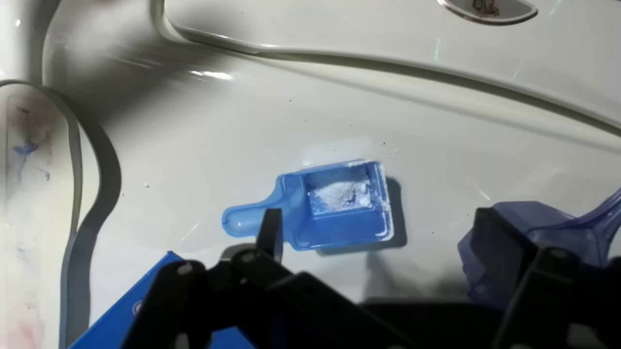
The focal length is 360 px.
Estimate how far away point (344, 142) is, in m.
0.29
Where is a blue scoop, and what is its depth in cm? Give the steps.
Location: (331, 197)
Endpoints: (300, 170), (310, 248)
Size in the image = √((310 - 300)² + (248 - 170)²) = 79 px
Real size ≈ 6.2 cm
Depth = focal length · real size / size in the image = 360 · 6.2 / 79 = 28.3 cm
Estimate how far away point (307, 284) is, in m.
0.09
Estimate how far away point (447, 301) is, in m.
0.32
